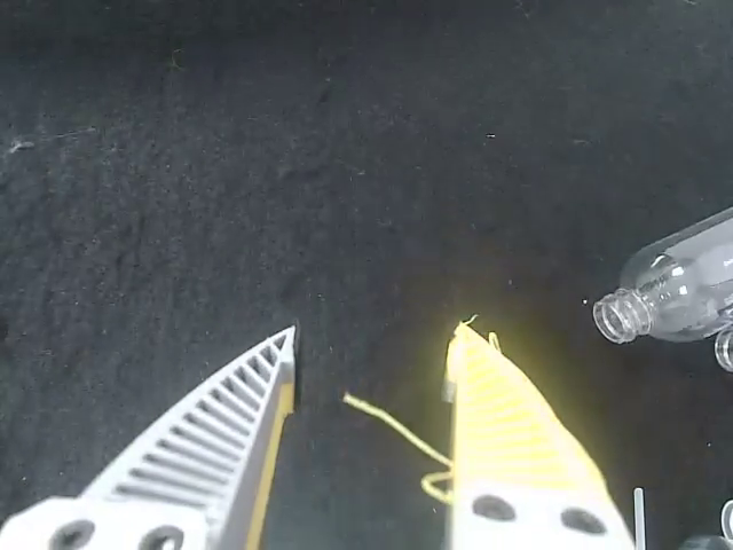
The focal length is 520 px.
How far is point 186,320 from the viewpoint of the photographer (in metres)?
0.234

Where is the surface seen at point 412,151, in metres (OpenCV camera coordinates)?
(0.031, -0.061, 0.266)

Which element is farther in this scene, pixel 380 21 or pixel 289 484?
pixel 380 21

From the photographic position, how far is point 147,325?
0.233 meters

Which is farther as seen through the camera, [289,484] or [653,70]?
[653,70]

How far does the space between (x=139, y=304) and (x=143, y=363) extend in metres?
0.028

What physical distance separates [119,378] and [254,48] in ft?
0.626

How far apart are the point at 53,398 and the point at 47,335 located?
2.9cm

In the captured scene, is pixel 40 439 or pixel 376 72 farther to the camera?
pixel 376 72

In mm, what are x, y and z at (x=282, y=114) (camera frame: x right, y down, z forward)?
(-37, -83, 277)

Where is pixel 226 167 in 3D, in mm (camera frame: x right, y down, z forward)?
(-64, -52, 264)

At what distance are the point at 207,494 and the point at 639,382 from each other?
20.0 centimetres

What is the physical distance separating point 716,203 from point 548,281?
9.6 cm

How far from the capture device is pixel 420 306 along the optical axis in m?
0.234

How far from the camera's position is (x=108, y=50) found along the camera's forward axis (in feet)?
0.974

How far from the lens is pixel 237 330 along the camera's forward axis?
0.232 meters

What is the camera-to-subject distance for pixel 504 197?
0.255 meters

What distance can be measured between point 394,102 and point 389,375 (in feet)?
0.479

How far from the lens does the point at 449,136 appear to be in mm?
269

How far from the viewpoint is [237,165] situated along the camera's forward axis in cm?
26.5

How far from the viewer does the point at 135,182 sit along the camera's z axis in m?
0.262
